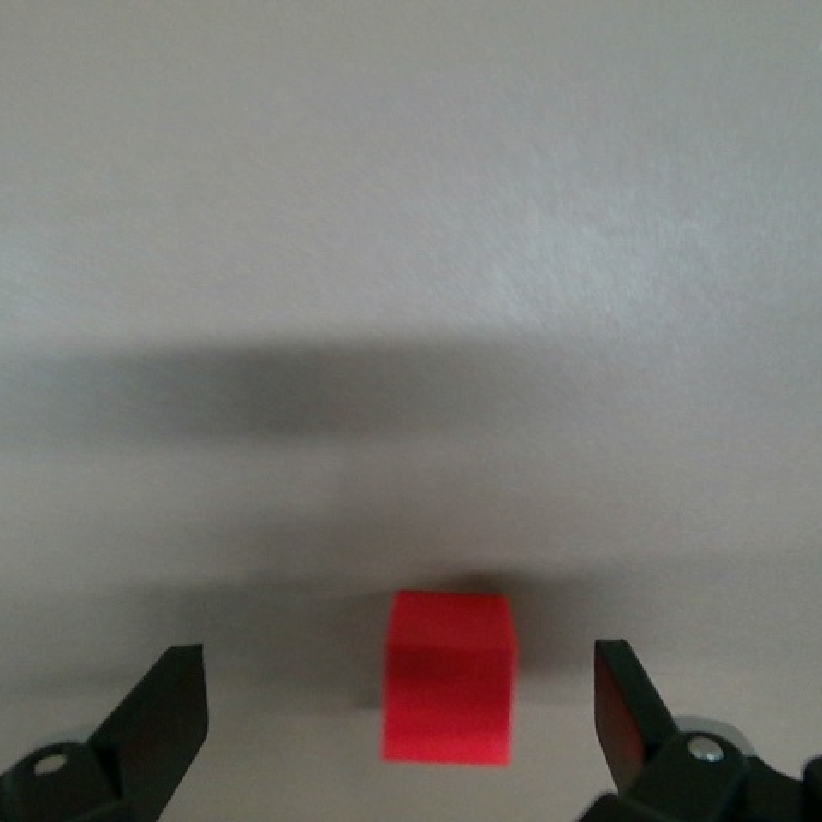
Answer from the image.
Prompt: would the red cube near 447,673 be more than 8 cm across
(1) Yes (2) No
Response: 2

